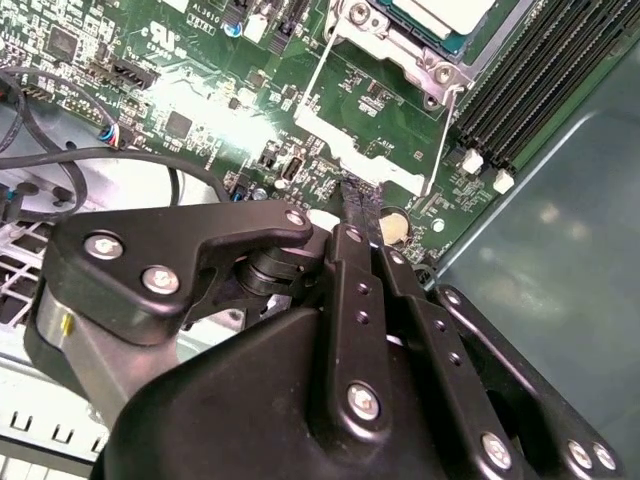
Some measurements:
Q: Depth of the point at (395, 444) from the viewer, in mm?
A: Approx. 66 mm.
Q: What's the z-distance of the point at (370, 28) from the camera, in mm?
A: Approx. 169 mm.
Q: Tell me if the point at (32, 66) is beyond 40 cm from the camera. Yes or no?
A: No.
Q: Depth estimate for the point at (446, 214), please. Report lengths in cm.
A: Approx. 22 cm.
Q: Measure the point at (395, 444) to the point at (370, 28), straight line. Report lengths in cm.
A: Approx. 16 cm.
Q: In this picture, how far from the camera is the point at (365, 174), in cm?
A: Approx. 21 cm.
